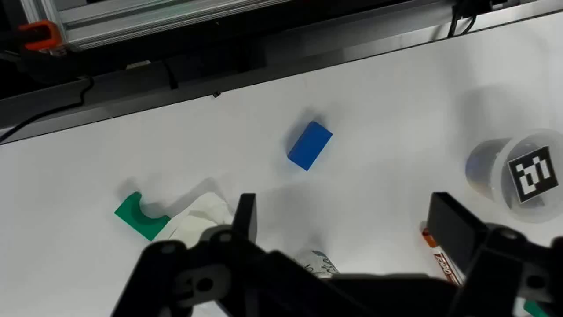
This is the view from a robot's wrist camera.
Relative to the camera, the blue block at column 310, row 145 sits at a depth of 43.0 cm.
The camera sees the point at column 397, row 138 at a depth of 45.7 cm.
The vector from the blue block at column 310, row 145 to the green block at column 141, row 218 has a length of 24.8 cm.
The actual distance between the point at column 272, row 165 and the point at column 201, row 154 is close to 9.9 cm.
The green block at column 141, row 218 lies at roughly 43.5 cm from the camera.
In camera coordinates, the point at column 24, row 51 has a depth of 41.6 cm.
